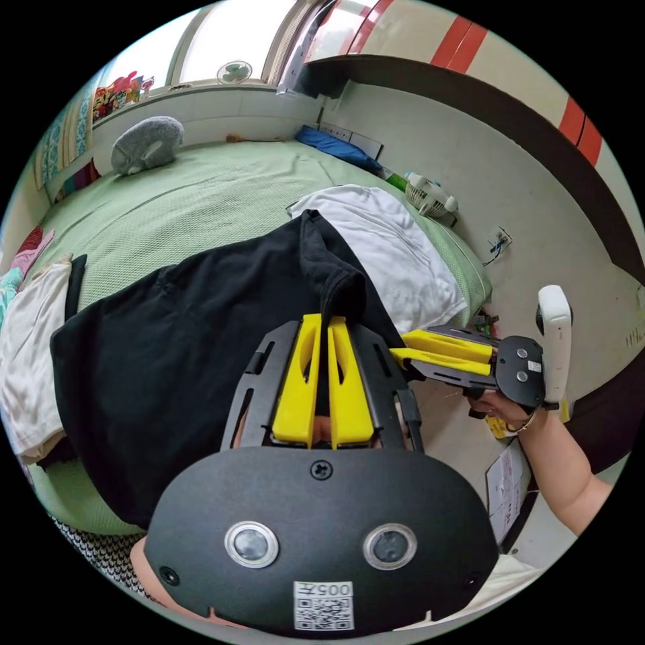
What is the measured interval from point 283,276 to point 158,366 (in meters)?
0.292

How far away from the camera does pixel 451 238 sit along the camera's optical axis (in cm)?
79.1

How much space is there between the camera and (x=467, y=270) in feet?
2.257

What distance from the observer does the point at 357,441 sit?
0.063 m

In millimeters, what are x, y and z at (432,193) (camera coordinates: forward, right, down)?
(764, 569, -715)

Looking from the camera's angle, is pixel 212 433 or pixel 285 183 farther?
pixel 285 183

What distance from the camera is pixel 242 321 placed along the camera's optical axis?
0.318 metres

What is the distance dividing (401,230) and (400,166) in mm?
1205

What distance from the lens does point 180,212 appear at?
1.312 ft

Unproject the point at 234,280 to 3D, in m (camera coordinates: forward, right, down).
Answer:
(0.330, -0.176, -0.090)

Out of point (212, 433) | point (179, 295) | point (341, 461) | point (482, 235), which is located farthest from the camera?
point (482, 235)

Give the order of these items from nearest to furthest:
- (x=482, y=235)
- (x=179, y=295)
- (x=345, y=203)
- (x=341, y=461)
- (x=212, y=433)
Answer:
(x=341, y=461), (x=212, y=433), (x=179, y=295), (x=345, y=203), (x=482, y=235)

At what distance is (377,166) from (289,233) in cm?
135.9

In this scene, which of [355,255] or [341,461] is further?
[355,255]

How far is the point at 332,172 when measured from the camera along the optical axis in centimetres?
84.8

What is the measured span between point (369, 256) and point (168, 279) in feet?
1.374

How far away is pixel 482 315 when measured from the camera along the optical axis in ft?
3.284

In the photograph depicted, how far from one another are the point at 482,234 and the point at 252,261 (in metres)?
1.385

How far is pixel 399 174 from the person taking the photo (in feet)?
3.700

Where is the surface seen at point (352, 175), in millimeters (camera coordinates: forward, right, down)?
(923, 159, -927)

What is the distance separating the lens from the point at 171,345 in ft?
0.854

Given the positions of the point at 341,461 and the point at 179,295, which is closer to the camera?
the point at 341,461

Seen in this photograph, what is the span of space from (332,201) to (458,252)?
696 millimetres
